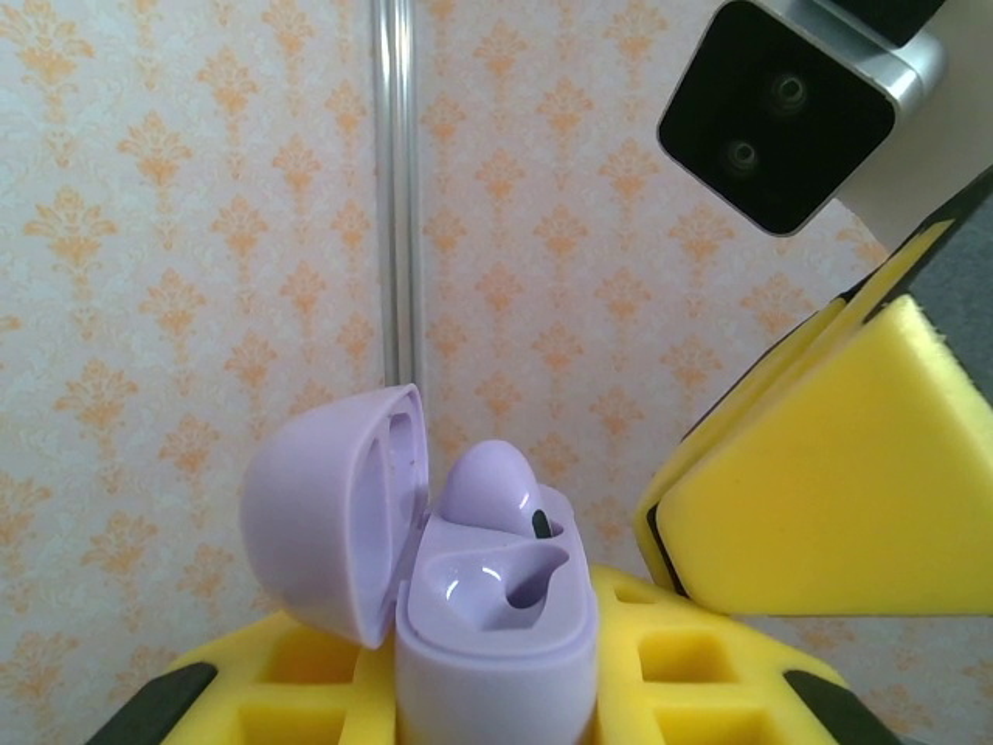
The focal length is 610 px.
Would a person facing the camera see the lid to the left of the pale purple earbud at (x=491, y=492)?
No
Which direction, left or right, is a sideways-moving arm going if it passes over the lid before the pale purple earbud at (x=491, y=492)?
Right
